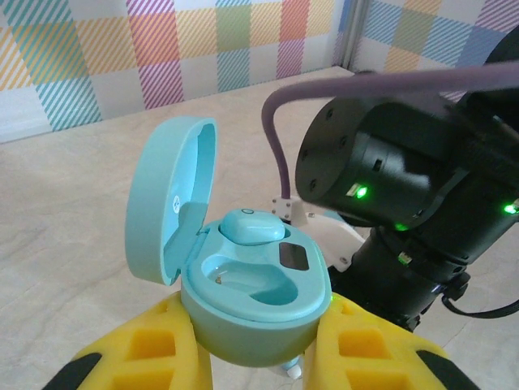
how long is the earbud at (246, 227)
0.02 meters

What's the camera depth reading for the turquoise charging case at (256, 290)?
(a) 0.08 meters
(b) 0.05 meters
a

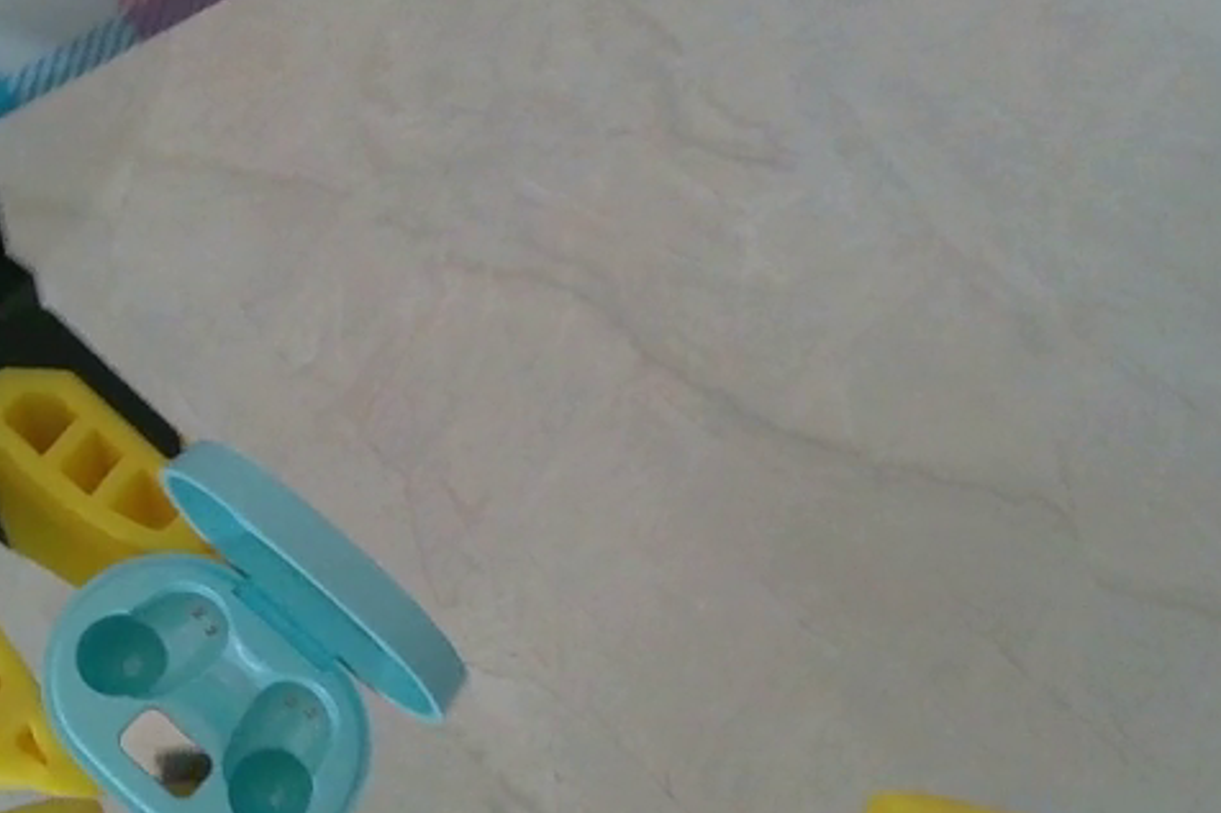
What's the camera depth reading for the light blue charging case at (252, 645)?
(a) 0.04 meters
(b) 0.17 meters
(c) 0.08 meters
b

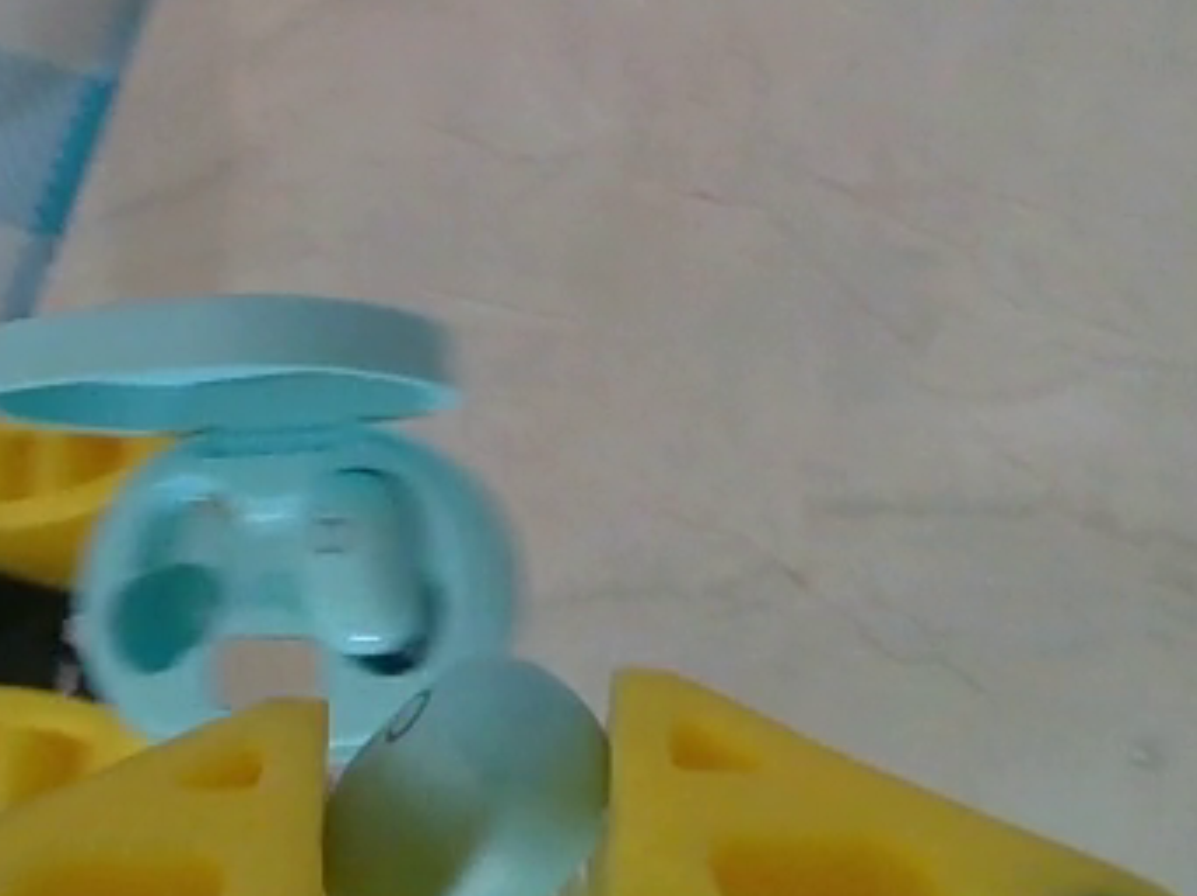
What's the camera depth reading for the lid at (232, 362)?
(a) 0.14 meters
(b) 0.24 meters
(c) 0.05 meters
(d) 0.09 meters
a

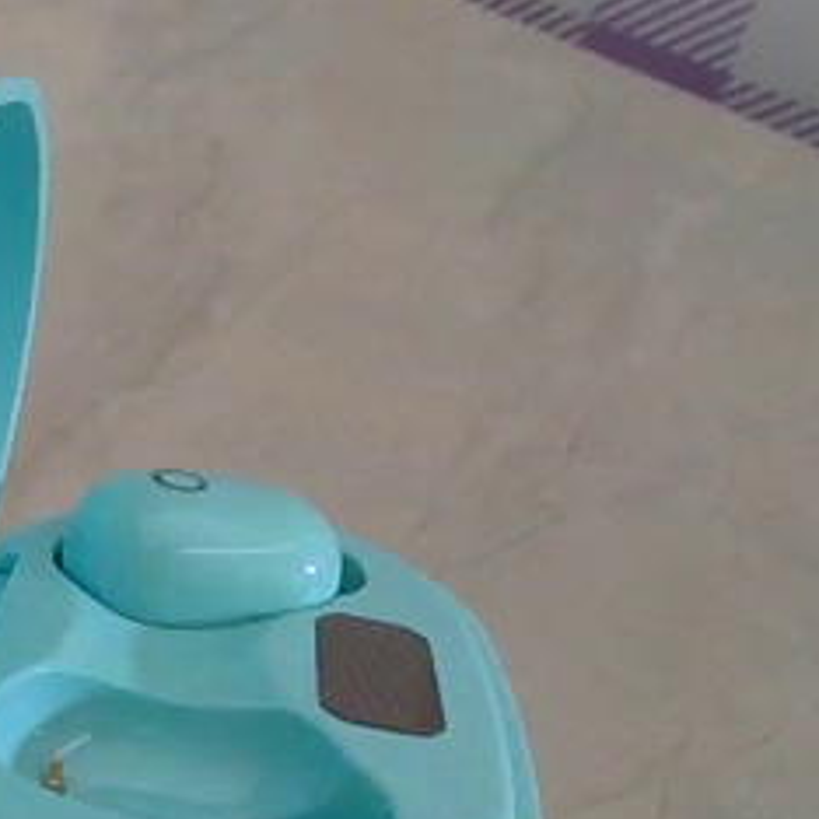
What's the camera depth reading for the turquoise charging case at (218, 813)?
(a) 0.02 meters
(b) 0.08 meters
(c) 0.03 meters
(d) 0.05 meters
b

